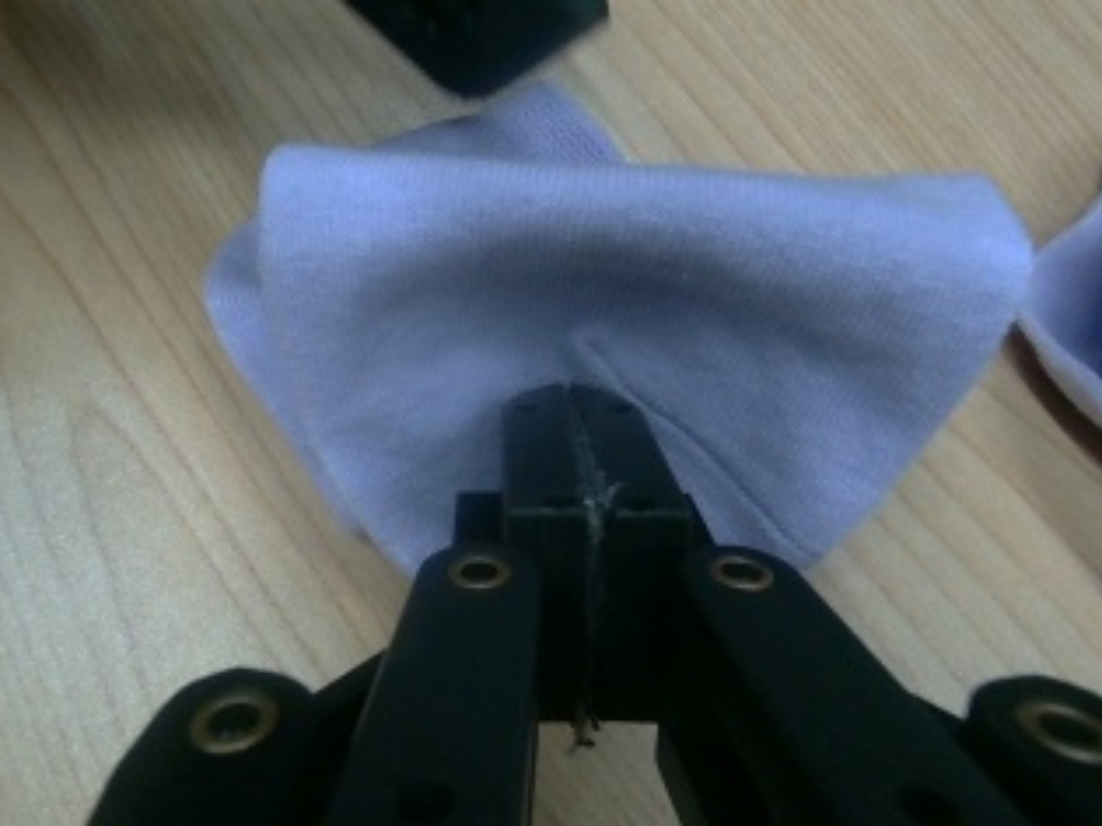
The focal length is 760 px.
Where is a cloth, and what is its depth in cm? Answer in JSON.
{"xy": [467, 264], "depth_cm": 7.6}
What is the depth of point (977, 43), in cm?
15.4
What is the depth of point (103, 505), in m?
0.107
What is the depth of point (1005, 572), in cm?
11.5
